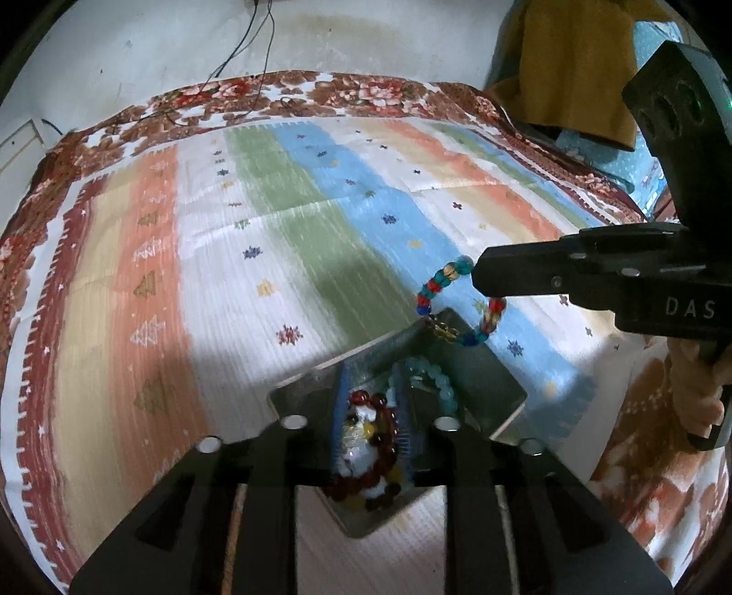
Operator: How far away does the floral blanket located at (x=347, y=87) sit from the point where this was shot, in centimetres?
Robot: 79 cm
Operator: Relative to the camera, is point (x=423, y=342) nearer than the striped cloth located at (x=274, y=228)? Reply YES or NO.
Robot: YES
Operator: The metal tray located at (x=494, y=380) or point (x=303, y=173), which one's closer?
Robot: the metal tray located at (x=494, y=380)
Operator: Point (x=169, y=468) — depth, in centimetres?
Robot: 14 cm
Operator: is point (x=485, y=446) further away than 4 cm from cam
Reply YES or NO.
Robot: YES
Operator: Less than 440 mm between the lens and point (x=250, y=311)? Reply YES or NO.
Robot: YES
